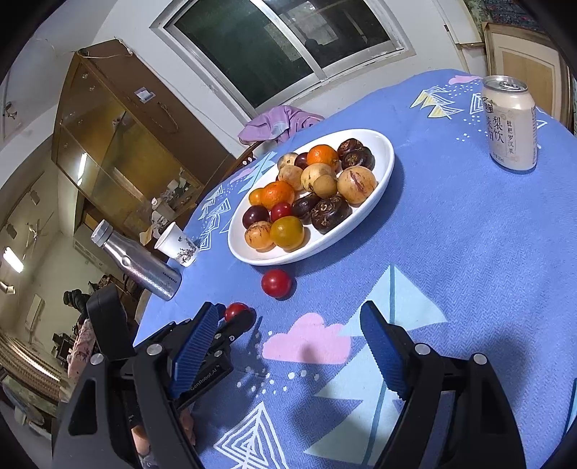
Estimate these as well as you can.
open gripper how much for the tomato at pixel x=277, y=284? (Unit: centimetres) 3.1
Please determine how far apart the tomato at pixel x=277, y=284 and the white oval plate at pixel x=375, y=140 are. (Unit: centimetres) 22.3
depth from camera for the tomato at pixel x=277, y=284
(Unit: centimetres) 21.6
